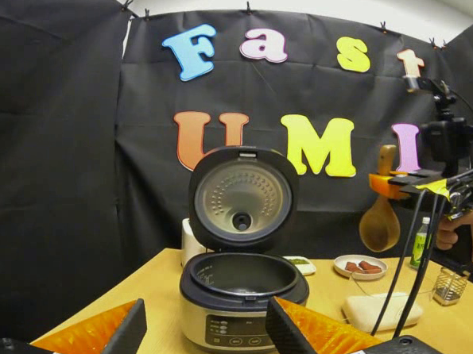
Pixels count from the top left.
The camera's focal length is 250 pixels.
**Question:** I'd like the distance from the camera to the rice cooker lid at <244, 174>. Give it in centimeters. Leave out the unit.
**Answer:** 47.6

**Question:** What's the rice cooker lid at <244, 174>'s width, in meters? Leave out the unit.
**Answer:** 0.209

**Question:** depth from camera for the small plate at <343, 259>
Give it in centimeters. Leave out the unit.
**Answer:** 81.8

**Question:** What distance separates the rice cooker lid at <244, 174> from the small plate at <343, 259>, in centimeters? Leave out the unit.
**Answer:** 63.0

